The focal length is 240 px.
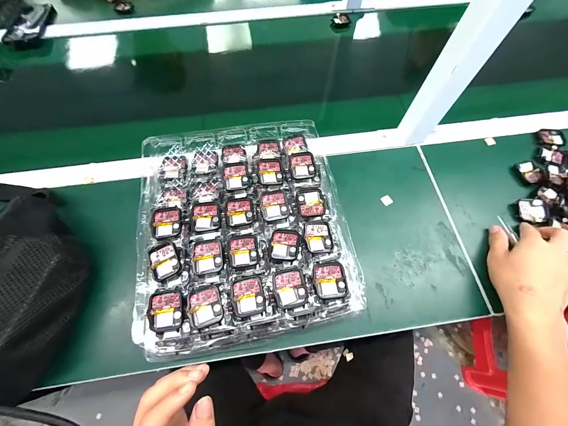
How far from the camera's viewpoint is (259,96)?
1.989 ft

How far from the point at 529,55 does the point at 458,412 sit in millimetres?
1767

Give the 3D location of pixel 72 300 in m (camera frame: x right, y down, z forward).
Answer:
(-0.276, 0.114, 0.318)

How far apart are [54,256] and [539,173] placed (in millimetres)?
751

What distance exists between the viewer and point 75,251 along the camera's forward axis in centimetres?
33.5

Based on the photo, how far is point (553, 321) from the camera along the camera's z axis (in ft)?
0.945

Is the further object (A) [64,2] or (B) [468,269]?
(A) [64,2]

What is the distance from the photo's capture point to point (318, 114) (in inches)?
24.41

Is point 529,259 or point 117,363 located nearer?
point 529,259

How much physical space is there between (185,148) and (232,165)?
8.2 centimetres

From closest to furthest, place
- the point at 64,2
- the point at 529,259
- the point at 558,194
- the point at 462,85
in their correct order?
the point at 529,259
the point at 462,85
the point at 558,194
the point at 64,2

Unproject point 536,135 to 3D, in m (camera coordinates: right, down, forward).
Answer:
(0.478, -0.147, 0.461)

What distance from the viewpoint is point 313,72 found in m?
0.658

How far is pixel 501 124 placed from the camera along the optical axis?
0.492 metres

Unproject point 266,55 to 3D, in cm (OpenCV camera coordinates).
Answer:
(-4.2, -37.8, 58.3)

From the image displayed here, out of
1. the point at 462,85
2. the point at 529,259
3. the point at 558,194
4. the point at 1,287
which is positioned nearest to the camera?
the point at 1,287

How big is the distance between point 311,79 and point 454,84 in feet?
1.329

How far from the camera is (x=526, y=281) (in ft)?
1.003

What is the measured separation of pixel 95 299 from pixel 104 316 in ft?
0.115

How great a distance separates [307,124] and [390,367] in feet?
1.641

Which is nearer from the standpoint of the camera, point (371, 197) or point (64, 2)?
point (371, 197)

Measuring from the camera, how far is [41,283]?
294mm

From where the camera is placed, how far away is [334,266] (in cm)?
29.9
